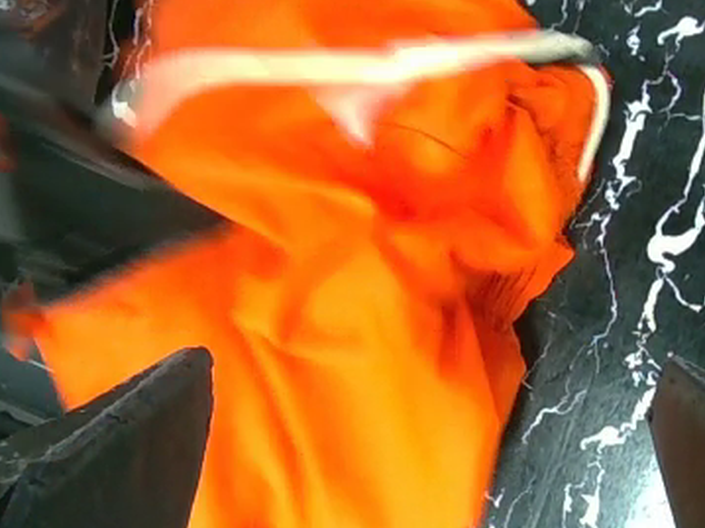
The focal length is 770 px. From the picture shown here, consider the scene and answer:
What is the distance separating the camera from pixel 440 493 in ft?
1.026

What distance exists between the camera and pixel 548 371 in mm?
393

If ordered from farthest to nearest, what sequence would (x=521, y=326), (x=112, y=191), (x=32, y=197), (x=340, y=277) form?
1. (x=521, y=326)
2. (x=340, y=277)
3. (x=112, y=191)
4. (x=32, y=197)

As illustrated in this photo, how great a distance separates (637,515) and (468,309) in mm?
163

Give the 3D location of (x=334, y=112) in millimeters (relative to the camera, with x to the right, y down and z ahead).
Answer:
(-6, -52, 269)

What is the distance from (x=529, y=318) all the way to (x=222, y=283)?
172 millimetres

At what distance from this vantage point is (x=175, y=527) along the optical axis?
0.437 ft

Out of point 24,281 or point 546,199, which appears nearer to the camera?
point 24,281

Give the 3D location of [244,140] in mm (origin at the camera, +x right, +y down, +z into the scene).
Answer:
(-37, -43, 273)

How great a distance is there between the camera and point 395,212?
281 millimetres

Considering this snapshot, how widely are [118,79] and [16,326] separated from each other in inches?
11.46

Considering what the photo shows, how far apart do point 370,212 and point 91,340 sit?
112mm

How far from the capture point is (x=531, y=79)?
29.1 cm

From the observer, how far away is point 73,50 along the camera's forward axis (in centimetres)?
46.9

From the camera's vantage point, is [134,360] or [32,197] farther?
[134,360]

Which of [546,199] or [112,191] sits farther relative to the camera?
[546,199]

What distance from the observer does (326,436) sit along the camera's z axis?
32.3 centimetres

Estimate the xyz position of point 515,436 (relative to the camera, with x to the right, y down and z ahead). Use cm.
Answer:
(8.6, 9.1, 39.9)

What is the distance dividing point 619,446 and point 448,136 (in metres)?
0.199

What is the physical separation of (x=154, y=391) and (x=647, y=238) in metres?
0.309

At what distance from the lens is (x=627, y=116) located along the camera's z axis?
1.252 ft

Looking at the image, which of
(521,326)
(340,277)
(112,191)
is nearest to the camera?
(112,191)

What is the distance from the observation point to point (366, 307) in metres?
0.284
